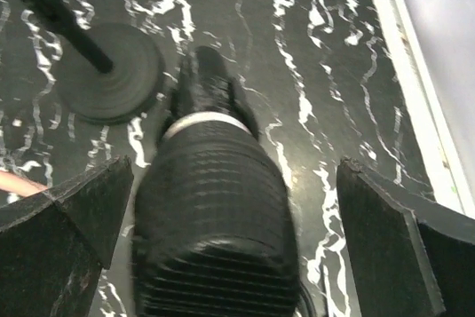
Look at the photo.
* **the black microphone at column 215, row 241 distance from fingertips:** 7 cm
